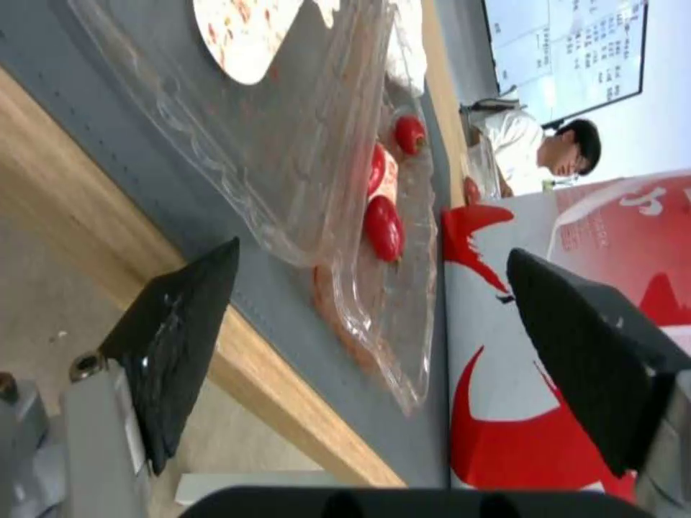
**Question:** how much deeper in the frame is the spot at <271, 128> than the spot at <210, 79>
(in cm) Round it. Answer in JSON.
**Answer:** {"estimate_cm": 3}

**Question:** Can you estimate how far the spot at <473, 458> is from the spot at <271, 128>? (in cm) Round it. Answer in JSON.
**Answer:** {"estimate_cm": 28}

**Question:** Compared with the spot at <473, 458>, is the spot at <208, 36> closer to the camera? Answer in JSON.
**Answer:** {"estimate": true}

**Question:** Relative to the camera, is the spot at <228, 363> nearer than the spot at <653, 124>? Answer in JSON.
**Answer:** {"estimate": true}

